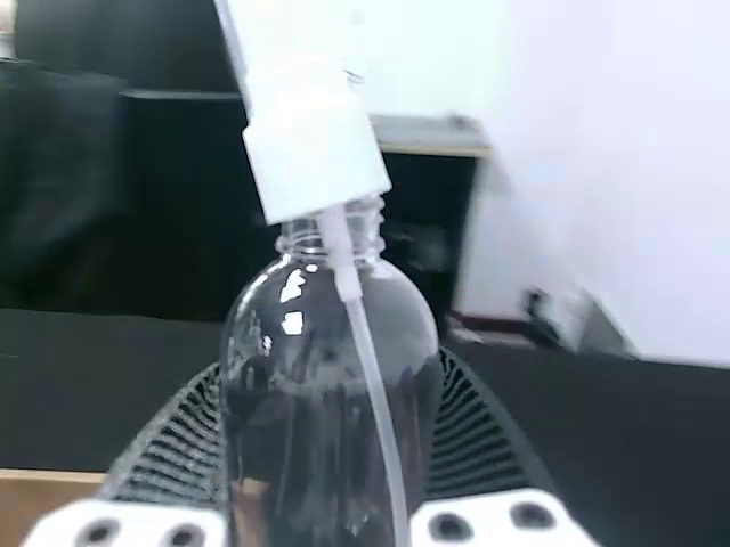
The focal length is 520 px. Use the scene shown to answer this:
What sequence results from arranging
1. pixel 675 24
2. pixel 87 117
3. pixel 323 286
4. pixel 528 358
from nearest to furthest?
pixel 323 286
pixel 528 358
pixel 87 117
pixel 675 24

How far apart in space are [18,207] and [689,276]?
3.075ft

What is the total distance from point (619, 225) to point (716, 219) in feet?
0.96

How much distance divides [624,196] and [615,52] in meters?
0.31

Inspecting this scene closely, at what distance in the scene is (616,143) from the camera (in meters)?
1.05

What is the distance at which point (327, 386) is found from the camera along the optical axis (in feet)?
0.31

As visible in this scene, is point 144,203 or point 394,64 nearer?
point 144,203

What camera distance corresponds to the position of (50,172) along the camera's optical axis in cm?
63.2

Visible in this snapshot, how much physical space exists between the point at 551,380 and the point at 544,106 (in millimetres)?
1275

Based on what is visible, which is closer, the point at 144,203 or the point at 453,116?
the point at 144,203

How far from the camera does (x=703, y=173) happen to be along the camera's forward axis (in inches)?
30.36

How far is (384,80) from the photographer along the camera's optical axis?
5.561 ft

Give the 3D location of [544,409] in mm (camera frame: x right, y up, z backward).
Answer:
(118, -89, -330)

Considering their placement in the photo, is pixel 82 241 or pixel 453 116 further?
pixel 453 116

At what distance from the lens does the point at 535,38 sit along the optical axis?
144.3 cm

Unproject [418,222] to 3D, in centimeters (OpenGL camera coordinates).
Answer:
(19.0, 15.0, -165.1)

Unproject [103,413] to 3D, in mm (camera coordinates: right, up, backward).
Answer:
(-156, -88, -317)

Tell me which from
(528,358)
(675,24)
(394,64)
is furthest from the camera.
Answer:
(394,64)

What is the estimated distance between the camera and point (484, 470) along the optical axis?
8.9 centimetres

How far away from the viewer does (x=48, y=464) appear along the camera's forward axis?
28.2 centimetres

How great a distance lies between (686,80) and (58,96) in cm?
90.2

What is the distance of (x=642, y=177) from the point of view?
3.111 ft

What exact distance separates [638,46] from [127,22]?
2.945 ft
